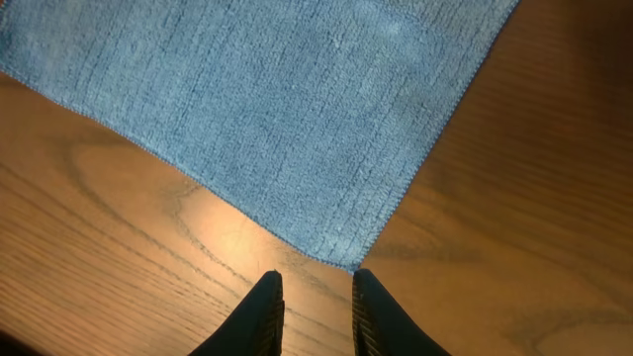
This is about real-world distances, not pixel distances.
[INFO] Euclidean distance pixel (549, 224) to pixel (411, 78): 0.112m
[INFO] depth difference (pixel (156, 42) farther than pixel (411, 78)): 0.029m
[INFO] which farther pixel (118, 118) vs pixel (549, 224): Pixel (118, 118)
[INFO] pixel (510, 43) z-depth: 0.174m
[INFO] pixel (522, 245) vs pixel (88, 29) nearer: Pixel (522, 245)
